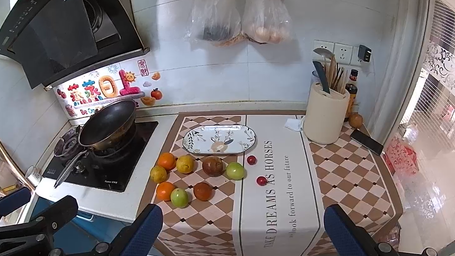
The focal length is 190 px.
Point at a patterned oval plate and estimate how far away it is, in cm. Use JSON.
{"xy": [210, 139], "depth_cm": 75.8}
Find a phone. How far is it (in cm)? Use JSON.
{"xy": [357, 135], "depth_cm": 73.5}
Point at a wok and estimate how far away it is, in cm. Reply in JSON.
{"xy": [107, 127], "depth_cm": 76.3}
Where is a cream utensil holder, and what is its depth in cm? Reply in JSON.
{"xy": [325, 114], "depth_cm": 63.1}
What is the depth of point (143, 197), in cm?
58.3
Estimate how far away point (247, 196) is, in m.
0.579
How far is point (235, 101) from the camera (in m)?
0.880
